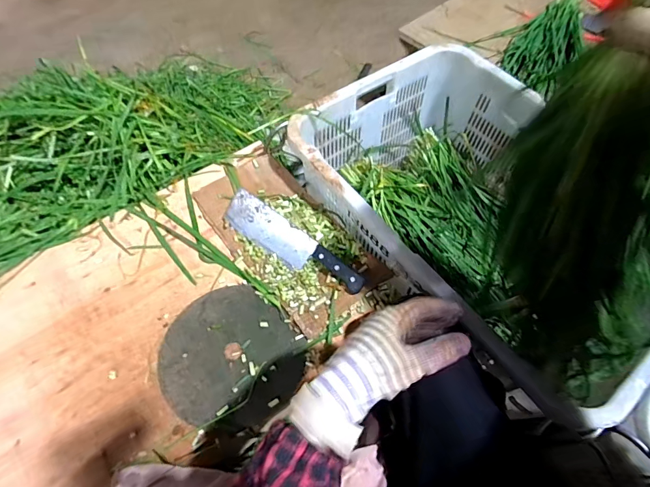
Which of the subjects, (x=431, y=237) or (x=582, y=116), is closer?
(x=582, y=116)

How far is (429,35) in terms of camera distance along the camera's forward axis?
0.937 meters

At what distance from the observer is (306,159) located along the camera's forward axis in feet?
2.138

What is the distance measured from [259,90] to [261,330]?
84.5 centimetres

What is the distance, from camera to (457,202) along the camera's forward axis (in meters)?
0.895

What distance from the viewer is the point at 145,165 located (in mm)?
760

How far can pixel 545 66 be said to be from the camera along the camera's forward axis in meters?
0.857

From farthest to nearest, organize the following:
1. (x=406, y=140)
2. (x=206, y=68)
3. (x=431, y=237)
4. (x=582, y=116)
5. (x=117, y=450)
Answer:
(x=206, y=68) → (x=406, y=140) → (x=431, y=237) → (x=117, y=450) → (x=582, y=116)

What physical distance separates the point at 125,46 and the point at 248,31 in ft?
1.310

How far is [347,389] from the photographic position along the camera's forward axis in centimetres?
30.5

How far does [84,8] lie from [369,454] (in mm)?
1603

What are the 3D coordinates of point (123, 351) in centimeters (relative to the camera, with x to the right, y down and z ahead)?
(-29.3, 15.7, 57.5)

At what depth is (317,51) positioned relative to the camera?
4.246 feet

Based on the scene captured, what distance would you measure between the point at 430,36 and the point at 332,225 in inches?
23.46

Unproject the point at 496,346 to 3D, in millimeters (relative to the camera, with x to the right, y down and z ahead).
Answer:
(221, 132, 487)

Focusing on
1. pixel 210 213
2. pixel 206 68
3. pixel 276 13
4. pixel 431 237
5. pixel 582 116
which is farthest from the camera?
pixel 276 13

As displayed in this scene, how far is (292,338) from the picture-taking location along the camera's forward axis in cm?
58.3

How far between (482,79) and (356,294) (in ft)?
1.725

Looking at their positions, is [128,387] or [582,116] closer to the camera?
[582,116]

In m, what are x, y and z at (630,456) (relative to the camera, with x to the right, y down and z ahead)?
(0.391, 0.273, 0.477)

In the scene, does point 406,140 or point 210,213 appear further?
point 406,140

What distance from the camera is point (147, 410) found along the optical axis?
53.8 centimetres

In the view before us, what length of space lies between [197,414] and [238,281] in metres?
0.200
